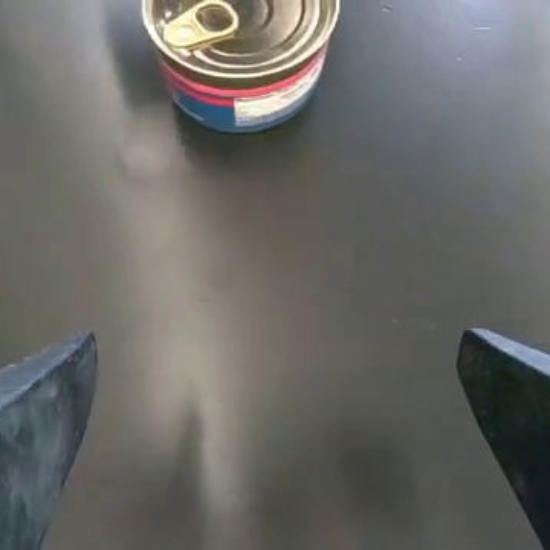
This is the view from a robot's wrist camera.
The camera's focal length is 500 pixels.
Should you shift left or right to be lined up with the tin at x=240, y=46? left
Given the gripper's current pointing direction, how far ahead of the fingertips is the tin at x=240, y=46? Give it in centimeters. 13.5 centimeters
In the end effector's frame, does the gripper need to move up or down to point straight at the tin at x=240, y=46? up
